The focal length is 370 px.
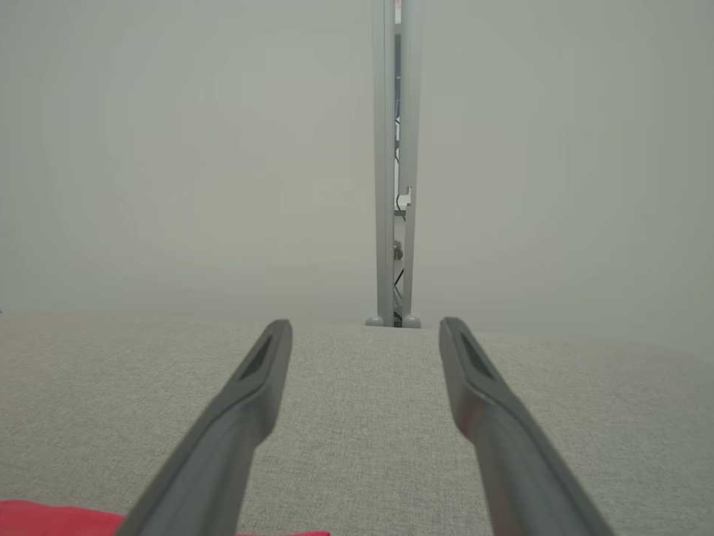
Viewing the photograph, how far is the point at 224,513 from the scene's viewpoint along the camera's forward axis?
61mm

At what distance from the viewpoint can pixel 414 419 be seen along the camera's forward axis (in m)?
0.28

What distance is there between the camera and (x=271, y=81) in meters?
0.64

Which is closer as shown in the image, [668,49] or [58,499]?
[58,499]

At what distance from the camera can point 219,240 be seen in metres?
0.74

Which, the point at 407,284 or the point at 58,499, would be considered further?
the point at 407,284

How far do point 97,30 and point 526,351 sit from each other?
84.3 cm

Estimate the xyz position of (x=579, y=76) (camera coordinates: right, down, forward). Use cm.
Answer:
(33.7, -29.1, 56.6)

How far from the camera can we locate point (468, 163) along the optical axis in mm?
635

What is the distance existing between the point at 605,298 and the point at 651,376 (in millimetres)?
362

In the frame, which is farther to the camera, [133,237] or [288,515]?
[133,237]

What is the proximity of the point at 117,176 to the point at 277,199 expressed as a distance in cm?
32.2

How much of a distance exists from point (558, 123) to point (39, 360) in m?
0.77

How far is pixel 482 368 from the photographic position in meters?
0.08

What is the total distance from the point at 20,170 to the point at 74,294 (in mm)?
274

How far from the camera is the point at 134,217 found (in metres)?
0.75

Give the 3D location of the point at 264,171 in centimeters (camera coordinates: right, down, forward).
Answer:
(-16.9, -17.6, 68.8)

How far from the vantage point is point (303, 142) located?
0.66 m

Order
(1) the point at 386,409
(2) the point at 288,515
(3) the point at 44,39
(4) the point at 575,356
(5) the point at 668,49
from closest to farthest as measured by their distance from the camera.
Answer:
(2) the point at 288,515 → (1) the point at 386,409 → (4) the point at 575,356 → (5) the point at 668,49 → (3) the point at 44,39

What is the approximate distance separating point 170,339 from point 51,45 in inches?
24.74

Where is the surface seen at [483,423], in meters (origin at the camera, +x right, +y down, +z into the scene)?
(0.026, 0.032, 0.073)

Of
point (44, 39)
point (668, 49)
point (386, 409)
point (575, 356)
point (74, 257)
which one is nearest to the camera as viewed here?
point (386, 409)

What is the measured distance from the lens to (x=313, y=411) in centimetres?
28.9
